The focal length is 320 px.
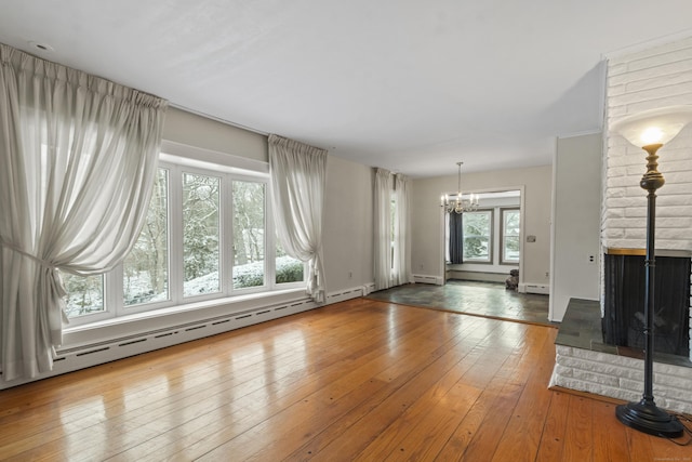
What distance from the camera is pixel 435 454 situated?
5.67 ft

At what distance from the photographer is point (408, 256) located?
771 centimetres

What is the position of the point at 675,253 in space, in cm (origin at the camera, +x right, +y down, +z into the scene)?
(230, 16, 224)

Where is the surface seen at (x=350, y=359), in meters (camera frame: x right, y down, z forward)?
(0.05, 1.23, 3.06)

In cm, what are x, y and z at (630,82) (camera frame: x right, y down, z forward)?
(215, -112, 242)

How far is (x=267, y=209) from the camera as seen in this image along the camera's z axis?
468 cm

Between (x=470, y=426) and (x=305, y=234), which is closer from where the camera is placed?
(x=470, y=426)

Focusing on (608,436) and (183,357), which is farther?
(183,357)

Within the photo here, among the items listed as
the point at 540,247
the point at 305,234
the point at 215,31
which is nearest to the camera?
the point at 215,31

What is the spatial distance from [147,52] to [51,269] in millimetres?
1866

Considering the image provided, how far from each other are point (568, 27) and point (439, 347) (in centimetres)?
290

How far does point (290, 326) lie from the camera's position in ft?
13.8

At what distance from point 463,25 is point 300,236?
3367mm

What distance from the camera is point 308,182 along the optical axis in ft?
16.1

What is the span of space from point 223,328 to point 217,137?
7.60 feet

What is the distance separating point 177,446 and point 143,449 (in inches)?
7.1

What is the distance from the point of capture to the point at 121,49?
7.73 feet

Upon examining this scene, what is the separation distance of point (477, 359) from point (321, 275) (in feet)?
8.78

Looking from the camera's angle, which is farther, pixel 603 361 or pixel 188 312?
pixel 188 312

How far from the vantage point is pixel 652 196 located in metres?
2.00

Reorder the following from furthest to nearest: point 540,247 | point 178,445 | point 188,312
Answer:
point 540,247 → point 188,312 → point 178,445

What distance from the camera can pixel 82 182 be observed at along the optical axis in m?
2.72

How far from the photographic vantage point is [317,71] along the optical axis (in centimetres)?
270
